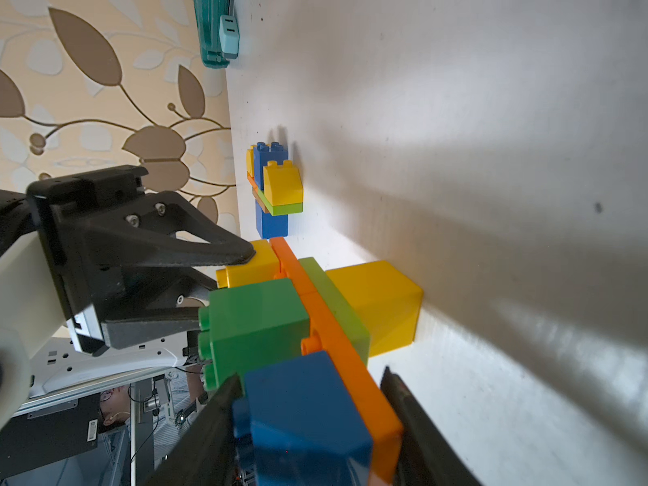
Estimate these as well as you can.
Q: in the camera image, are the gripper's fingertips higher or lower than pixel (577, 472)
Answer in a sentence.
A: The gripper's fingertips are higher in the camera image.
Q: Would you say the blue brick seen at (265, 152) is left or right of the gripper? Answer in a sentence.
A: In the photo, the blue brick seen at (265, 152) is found to the left of the gripper.
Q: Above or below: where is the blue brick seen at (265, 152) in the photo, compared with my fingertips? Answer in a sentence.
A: In the photo, the blue brick seen at (265, 152) is above the fingertips.
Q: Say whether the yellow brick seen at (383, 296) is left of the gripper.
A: No
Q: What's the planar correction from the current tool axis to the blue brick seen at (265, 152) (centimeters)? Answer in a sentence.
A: The sideways and vertical offset from the gripper's axis to the blue brick seen at (265, 152) is 4.0 centimeters left and 4.1 centimeters up.
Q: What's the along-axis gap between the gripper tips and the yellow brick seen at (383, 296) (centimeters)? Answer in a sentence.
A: The forward offset of the yellow brick seen at (383, 296) from the gripper's fingertips along the gripper's axis is 3.6 centimeters.
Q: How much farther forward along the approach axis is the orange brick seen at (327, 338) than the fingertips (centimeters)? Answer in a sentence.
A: The along-axis distance from the fingertips to the orange brick seen at (327, 338) works out to 0.8 centimeters.
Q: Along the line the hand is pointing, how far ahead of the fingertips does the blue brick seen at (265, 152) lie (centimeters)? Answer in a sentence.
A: Ignoring sideways offset, the blue brick seen at (265, 152) is ahead of the fingertips along the approach axis by 20.2 centimeters.
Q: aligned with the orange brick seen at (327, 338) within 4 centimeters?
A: Yes
